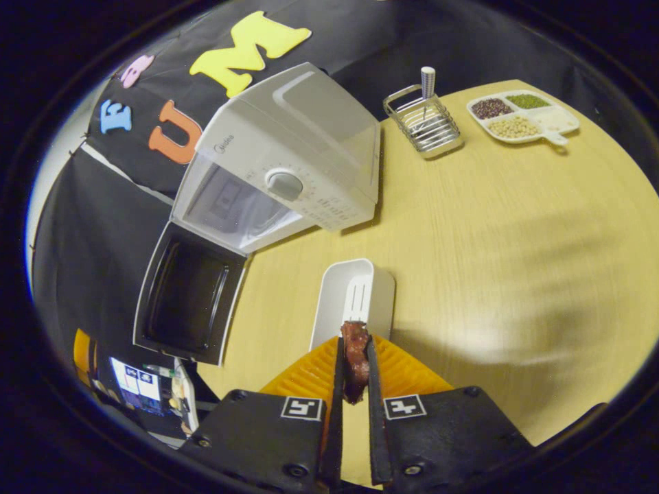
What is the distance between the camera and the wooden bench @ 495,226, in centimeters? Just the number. 17.9
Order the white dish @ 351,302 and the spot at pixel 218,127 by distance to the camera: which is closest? spot at pixel 218,127
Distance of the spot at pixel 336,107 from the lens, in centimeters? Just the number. 27.2
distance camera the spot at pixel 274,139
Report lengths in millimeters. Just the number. 186
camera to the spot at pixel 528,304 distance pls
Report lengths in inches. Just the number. 4.8
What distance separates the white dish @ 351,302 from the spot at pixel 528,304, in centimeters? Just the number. 18.7
